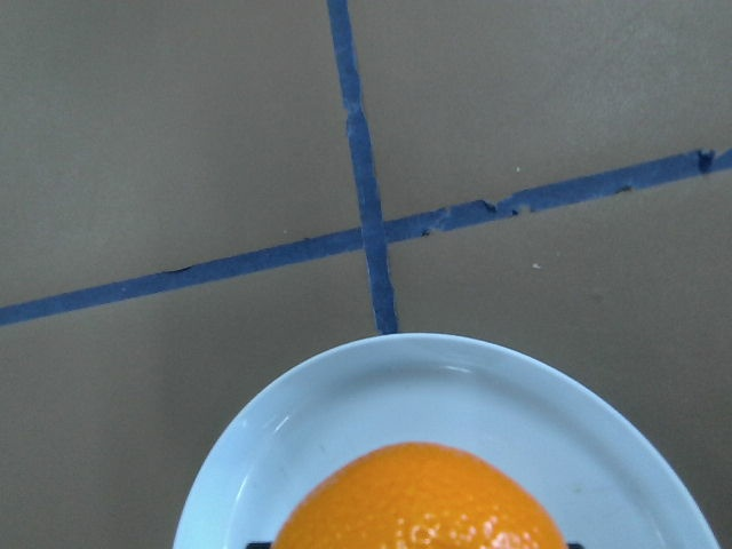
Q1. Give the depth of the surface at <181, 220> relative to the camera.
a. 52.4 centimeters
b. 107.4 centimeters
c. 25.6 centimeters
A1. c

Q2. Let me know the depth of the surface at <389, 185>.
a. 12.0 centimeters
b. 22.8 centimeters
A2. b

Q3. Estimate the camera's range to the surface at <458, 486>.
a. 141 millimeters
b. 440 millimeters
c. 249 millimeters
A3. a

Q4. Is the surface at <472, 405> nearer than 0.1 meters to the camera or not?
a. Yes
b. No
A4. b

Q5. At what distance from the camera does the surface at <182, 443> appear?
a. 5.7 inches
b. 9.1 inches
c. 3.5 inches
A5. b

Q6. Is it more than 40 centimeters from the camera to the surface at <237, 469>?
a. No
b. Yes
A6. a

